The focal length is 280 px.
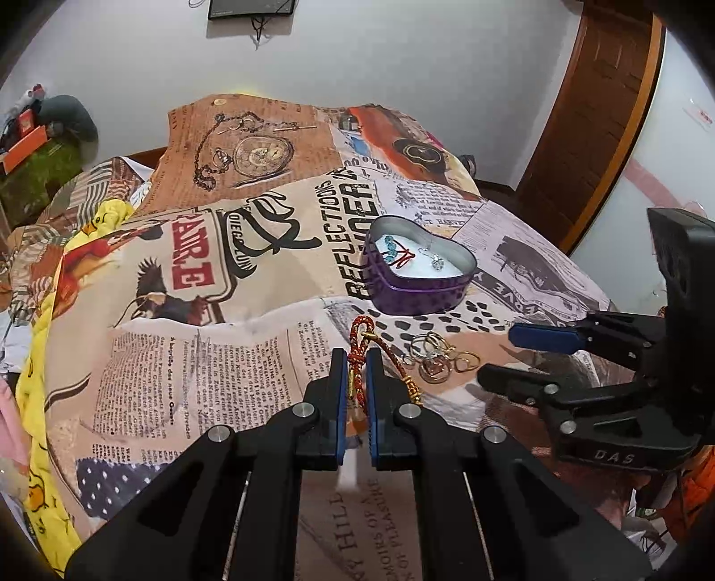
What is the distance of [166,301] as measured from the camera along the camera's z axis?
0.586 feet

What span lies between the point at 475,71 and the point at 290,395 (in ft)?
6.19

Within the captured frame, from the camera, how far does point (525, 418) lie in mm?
131

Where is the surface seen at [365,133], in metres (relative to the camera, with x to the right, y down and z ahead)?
(0.021, -0.434, 0.691)

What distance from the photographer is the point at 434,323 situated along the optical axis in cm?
20.4

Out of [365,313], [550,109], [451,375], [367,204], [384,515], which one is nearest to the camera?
[384,515]

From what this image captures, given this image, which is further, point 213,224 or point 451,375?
point 213,224

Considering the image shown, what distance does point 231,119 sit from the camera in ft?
1.58

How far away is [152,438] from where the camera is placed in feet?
0.36

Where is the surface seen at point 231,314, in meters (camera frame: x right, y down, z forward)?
(-0.096, 0.021, 0.193)

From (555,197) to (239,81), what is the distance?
2.15 meters

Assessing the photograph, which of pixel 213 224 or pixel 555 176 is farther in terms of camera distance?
pixel 555 176

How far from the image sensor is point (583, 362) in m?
0.18

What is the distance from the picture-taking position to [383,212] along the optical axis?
32.0cm

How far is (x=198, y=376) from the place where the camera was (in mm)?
145

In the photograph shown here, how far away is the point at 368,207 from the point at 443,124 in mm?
1581

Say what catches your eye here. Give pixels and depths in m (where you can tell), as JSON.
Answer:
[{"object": "brown door", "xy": [594, 111]}, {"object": "printed bedspread", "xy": [188, 348], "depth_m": 0.156}, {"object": "purple heart-shaped tin", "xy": [420, 295], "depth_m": 0.195}]

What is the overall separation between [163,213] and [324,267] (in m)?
0.36
